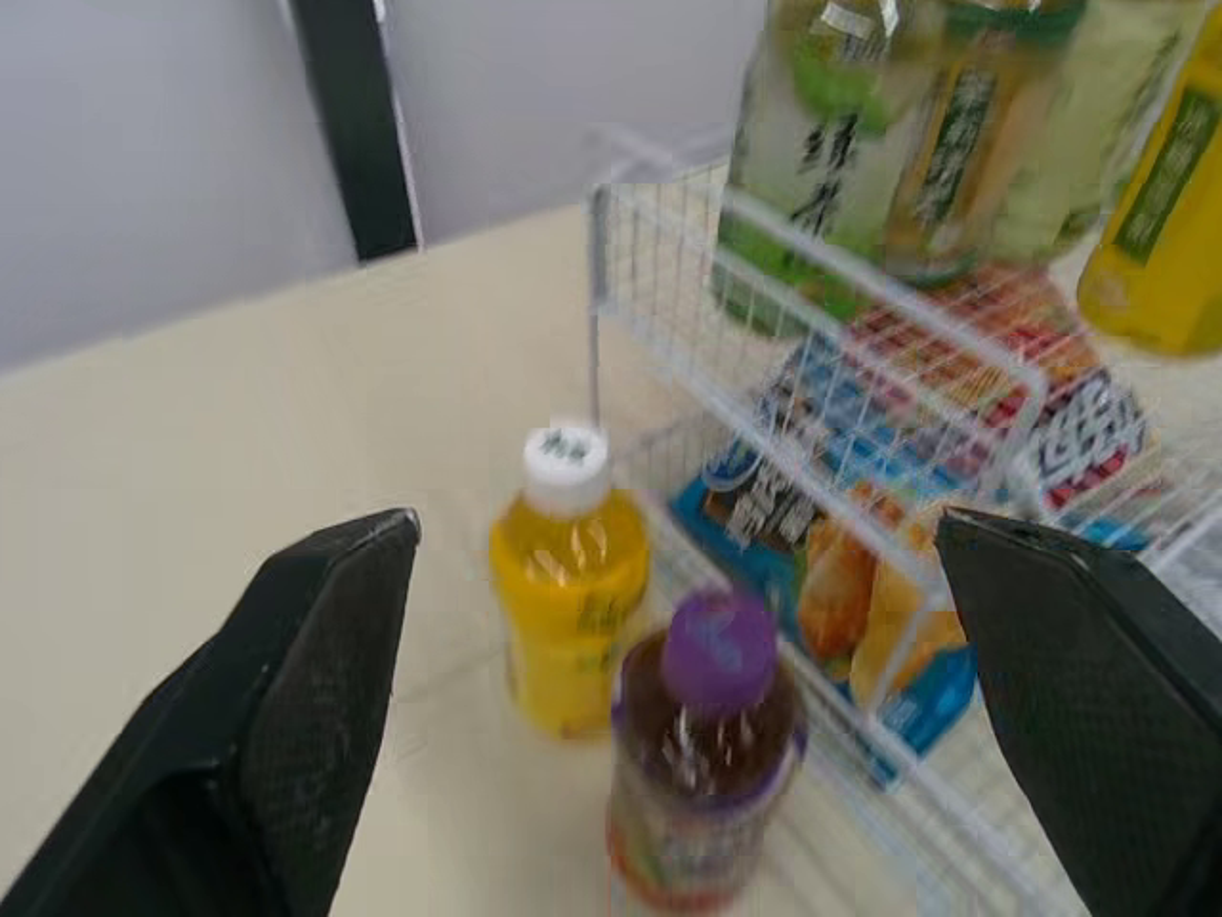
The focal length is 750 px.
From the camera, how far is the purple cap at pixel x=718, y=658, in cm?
19.3
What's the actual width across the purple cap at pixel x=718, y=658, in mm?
30
